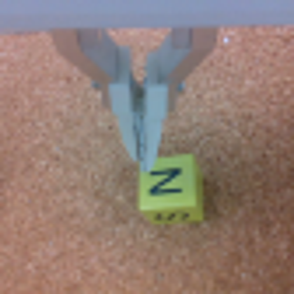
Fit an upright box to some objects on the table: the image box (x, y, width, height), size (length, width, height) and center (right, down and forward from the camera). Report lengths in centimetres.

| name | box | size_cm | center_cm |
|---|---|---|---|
| yellow letter cube | [136, 154, 67, 70] | [3.5, 3.3, 3.4] | [1.7, 2.8, 23.1] |

